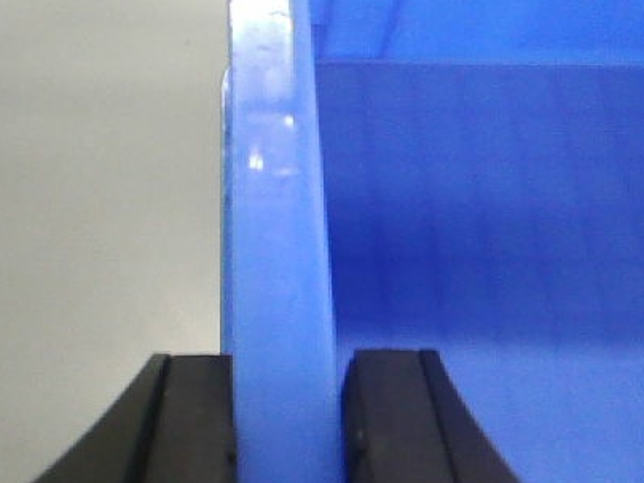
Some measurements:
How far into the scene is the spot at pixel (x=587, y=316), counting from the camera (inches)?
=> Around 11.5 in.
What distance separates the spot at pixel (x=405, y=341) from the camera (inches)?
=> Around 11.4 in.
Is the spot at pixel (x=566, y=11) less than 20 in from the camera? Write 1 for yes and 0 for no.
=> 1
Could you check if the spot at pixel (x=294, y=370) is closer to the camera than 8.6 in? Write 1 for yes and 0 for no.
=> 1
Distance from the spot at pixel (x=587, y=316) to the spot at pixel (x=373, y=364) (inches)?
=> Estimated: 8.1 in.
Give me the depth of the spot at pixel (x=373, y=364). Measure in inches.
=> Roughly 4.2 in from the viewpoint.
